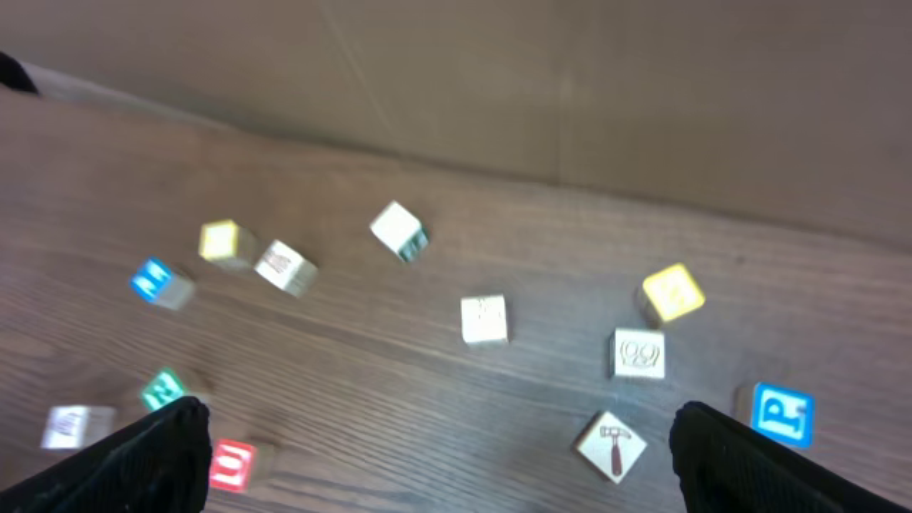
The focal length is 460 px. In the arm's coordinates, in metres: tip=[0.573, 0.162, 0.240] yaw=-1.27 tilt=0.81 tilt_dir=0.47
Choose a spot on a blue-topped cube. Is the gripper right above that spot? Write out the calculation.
Blue-topped cube: pixel (784, 406)
Going straight down, the gripper lands at: (515, 430)
Gap right in the picture ≈ 0.158 m
Gap up in the picture ≈ 0.013 m
Picture right, in the arm's axes = (cos(yaw), sin(yaw)) = (cos(-1.27), sin(-1.27)) = (0.296, -0.955)
Picture up, in the arm's axes = (-sin(yaw), cos(yaw)) = (0.955, 0.296)
Move = gap right × picture right + gap up × picture up = 0.158 × (0.296, -0.955) + 0.013 × (0.955, 0.296) = (0.059, -0.147) m
Goal = tip + move = (0.573, 0.162) + (0.059, -0.147) = (0.632, 0.015) m
Distance to move = √(0.059² + (-0.147)²) = 0.158 m
Lined up (within 0.02 m)? 0.158 ≥ 0.02, so no
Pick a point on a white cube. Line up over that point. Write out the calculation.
White cube: pixel (80, 425)
Going straight down, the gripper lands at: (515, 430)
Gap right in the picture ≈ -0.337 m
Gap up in the picture ≈ 0.001 m
Picture right, in the arm's axes = (cos(yaw), sin(yaw)) = (cos(-1.27), sin(-1.27)) = (0.296, -0.955)
Picture up, in the arm's axes = (-sin(yaw), cos(yaw)) = (0.955, 0.296)
Move = gap right × picture right + gap up × picture up = -0.337 × (0.296, -0.955) + 0.001 × (0.955, 0.296) = (-0.099, 0.322) m
Goal = tip + move = (0.573, 0.162) + (-0.099, 0.322) = (0.474, 0.484) m
Distance to move = √((-0.099)² + 0.322²) = 0.337 m
Lined up before moving (within 0.02 m)? 0.337 ≥ 0.02, so no
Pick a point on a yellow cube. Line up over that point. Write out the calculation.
Yellow cube: pixel (673, 297)
Going straight down, the gripper lands at: (515, 430)
Gap right in the picture ≈ 0.107 m
Gap up in the picture ≈ 0.082 m
Picture right, in the arm's axes = (cos(yaw), sin(yaw)) = (cos(-1.27), sin(-1.27)) = (0.296, -0.955)
Picture up, in the arm's axes = (-sin(yaw), cos(yaw)) = (0.955, 0.296)
Move = gap right × picture right + gap up × picture up = 0.107 × (0.296, -0.955) + 0.082 × (0.955, 0.296) = (0.110, -0.078) m
Goal = tip + move = (0.573, 0.162) + (0.110, -0.078) = (0.683, 0.084) m
Distance to move = √(0.110² + (-0.078)²) = 0.135 m
Lined up before moving (within 0.02 m)? 0.135 ≥ 0.02, so no
